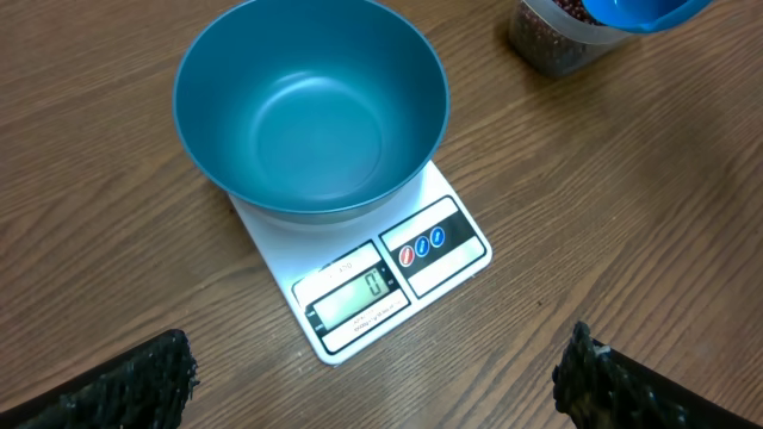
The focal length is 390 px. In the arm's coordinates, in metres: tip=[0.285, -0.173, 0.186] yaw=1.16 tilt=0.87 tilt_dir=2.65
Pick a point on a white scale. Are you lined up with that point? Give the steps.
White scale: at (364, 268)
Where the gripper would land if lowered straight down: (356, 372)
Offset right in the picture: about 0.003 m
Offset up in the picture: about 0.070 m
Picture right, in the arm's axes = (cos(yaw), sin(yaw)) = (cos(1.16), sin(1.16)) = (0.399, 0.917)
Picture up, in the arm's axes = (-sin(yaw), cos(yaw)) = (-0.917, 0.399)
Move = offset right * picture right + offset up * picture up = 0.003 * (0.399, 0.917) + 0.070 * (-0.917, 0.399) = (-0.063, 0.031) m
New position = tip + move = (0.285, -0.173) + (-0.063, 0.031) = (0.222, -0.142) m
Length of the move = sqrt((-0.063)^2 + 0.031^2) = 0.070 m
Lined up (within 0.02 m)? 0.070 >= 0.02, so no
